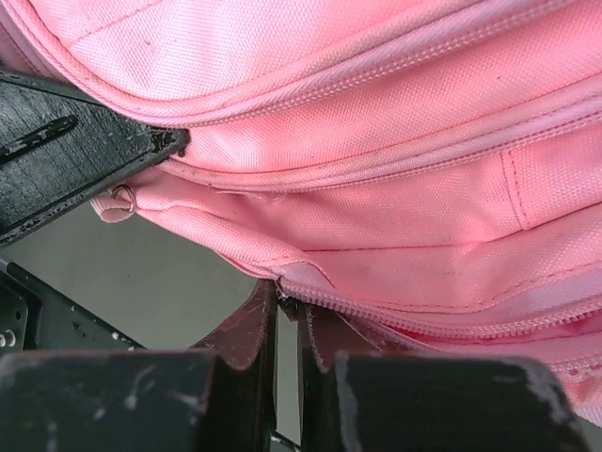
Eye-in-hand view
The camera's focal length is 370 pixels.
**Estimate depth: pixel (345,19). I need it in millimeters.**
~91 millimeters

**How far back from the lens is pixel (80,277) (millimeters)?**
~256 millimeters

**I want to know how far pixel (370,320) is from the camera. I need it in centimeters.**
~11.3 centimeters

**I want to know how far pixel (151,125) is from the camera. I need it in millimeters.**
~122 millimeters

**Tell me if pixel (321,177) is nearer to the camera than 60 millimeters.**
no

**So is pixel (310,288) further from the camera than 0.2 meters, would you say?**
no

